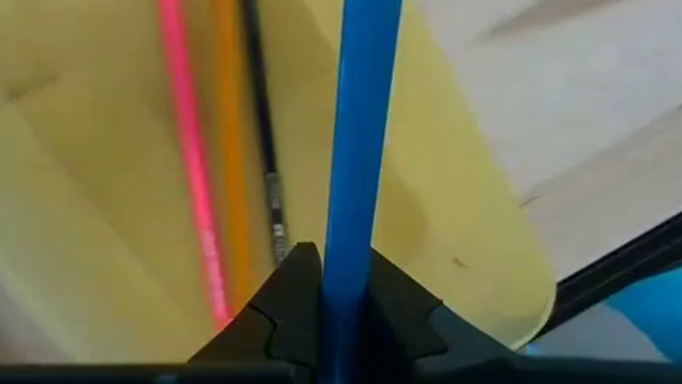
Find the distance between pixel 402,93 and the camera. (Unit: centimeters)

It's about 19.9 cm away.

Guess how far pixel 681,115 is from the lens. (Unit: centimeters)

Pixel 681,115 sits about 24.4 cm away.

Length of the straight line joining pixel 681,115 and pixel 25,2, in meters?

Roughly 0.279 m.

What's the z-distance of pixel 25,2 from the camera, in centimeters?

I'd say 15.1 cm.

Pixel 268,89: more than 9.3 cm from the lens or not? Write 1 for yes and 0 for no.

1

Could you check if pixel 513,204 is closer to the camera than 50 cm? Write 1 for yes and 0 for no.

1

